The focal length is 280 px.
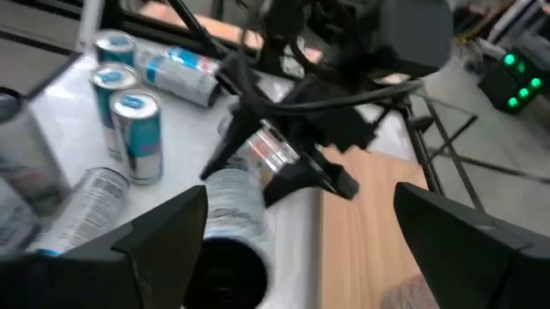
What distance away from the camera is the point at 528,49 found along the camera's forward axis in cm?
291.9

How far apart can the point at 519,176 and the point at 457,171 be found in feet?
2.09

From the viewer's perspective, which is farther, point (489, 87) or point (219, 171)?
point (489, 87)

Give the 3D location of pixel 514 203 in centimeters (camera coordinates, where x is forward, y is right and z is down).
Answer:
(197.5, 171.4, 35.9)

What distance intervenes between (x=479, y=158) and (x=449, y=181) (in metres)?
0.56

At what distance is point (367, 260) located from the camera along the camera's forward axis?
1.203ft

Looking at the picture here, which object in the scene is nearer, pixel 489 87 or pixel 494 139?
pixel 494 139

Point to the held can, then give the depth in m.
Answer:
(234, 202), 0.189 m

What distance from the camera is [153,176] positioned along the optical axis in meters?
0.39

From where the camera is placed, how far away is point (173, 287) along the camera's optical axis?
0.260ft

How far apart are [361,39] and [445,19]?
0.06m

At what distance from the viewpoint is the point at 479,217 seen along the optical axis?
0.247 feet

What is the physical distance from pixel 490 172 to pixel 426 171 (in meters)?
2.10

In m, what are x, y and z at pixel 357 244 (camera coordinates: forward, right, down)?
(0.379, 0.114, 0.123)

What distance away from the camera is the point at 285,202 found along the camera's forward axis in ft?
1.47

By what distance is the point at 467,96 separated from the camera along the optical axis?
3.02 meters

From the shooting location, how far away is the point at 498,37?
3397 mm

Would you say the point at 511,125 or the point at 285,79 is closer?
the point at 285,79
